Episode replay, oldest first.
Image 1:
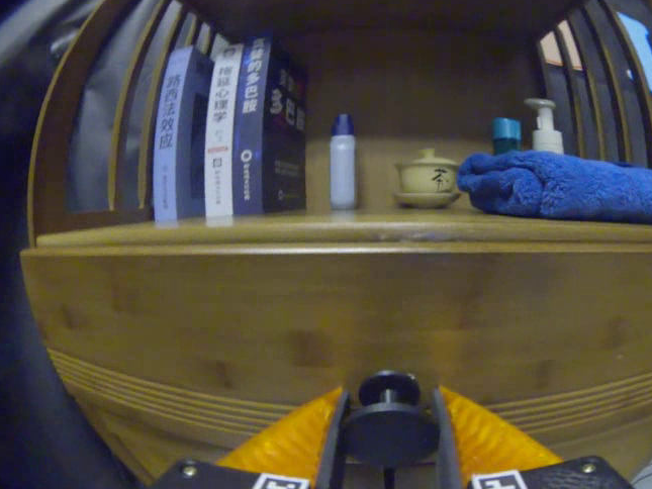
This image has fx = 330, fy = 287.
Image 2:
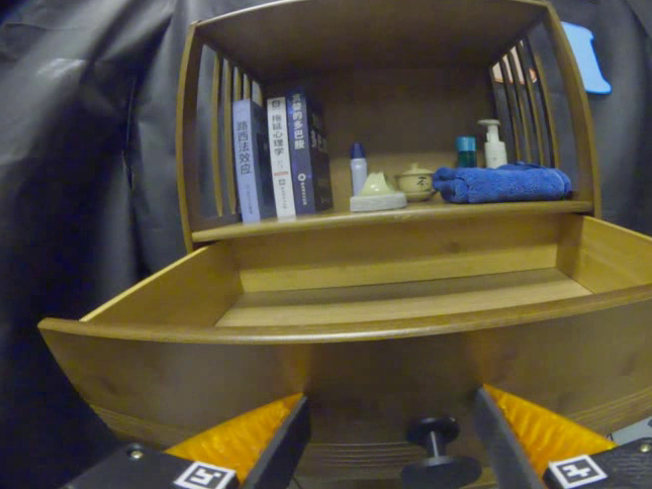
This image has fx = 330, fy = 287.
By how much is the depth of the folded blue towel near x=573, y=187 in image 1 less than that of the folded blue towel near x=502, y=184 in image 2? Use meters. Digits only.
0.223

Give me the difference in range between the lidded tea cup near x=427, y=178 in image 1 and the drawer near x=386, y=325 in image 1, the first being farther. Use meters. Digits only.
0.224

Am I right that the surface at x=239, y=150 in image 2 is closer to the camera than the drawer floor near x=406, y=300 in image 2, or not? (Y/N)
N

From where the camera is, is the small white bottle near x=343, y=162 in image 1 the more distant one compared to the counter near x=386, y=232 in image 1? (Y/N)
Y

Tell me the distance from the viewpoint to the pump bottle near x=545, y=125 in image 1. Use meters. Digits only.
0.359

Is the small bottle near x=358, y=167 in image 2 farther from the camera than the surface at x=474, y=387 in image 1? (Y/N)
Y

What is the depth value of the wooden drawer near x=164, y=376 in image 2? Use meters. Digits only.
0.153

